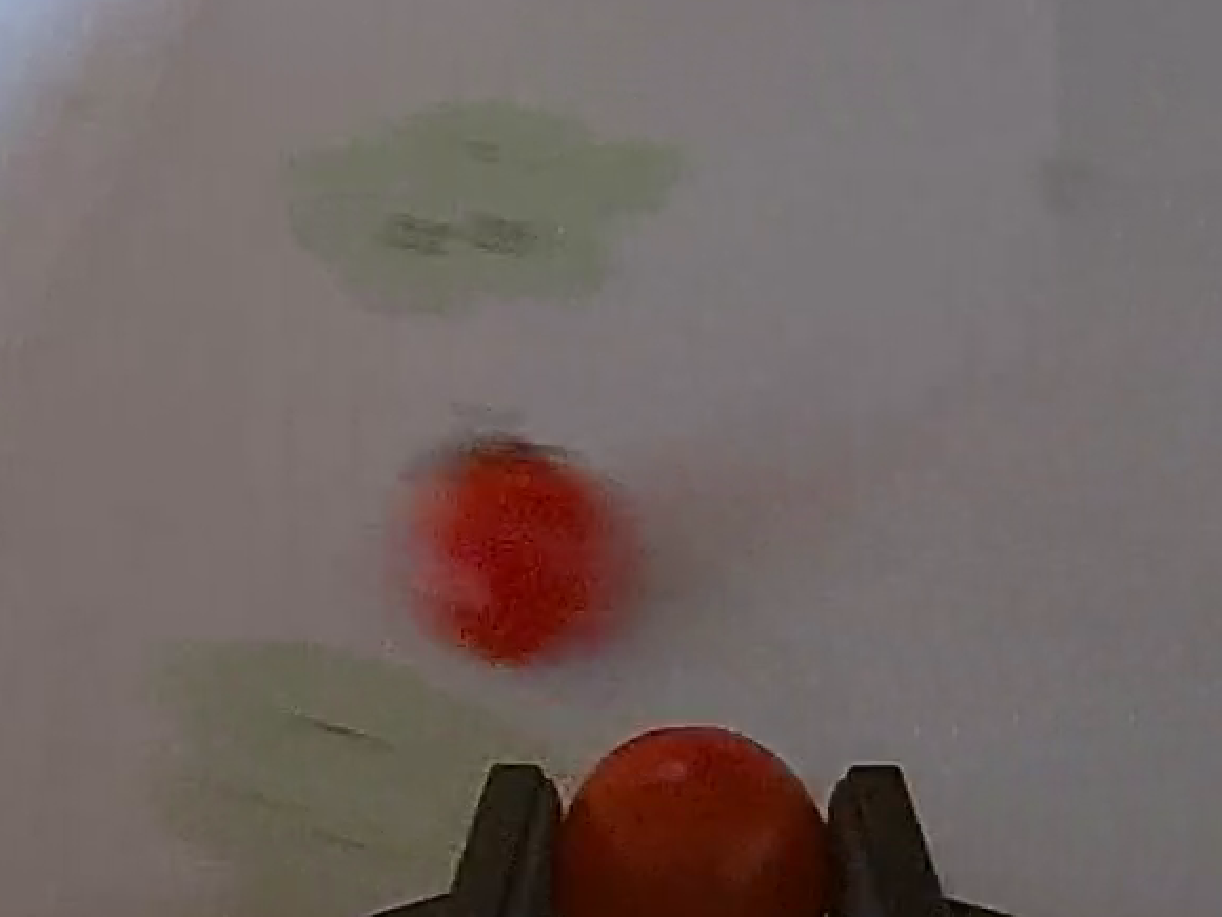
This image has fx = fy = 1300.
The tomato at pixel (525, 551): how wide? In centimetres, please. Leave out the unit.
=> 2.9
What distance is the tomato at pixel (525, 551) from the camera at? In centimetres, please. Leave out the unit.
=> 16.7
